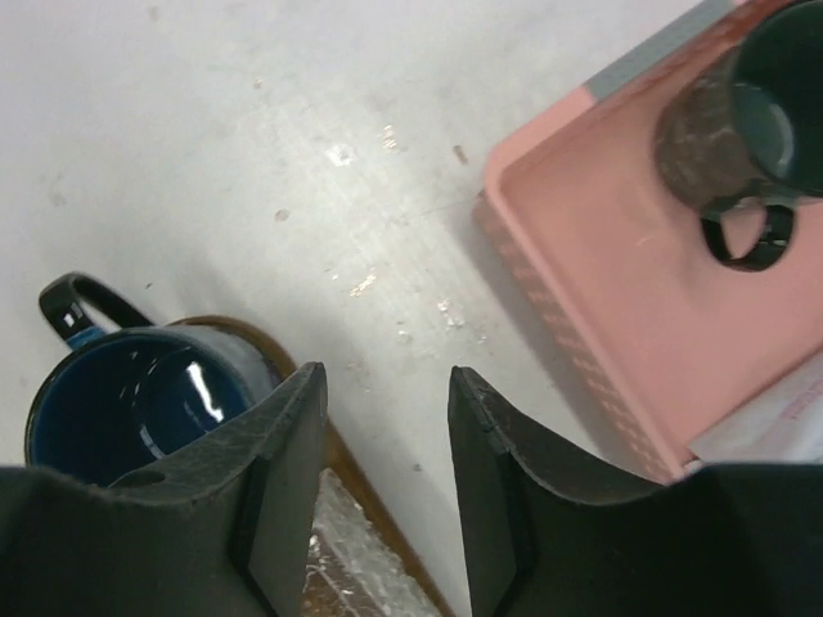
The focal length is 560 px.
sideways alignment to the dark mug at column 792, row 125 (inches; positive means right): +9
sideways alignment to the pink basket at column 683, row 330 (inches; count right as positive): +7
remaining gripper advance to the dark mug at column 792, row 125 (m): 0.20
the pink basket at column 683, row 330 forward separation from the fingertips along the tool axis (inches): 5
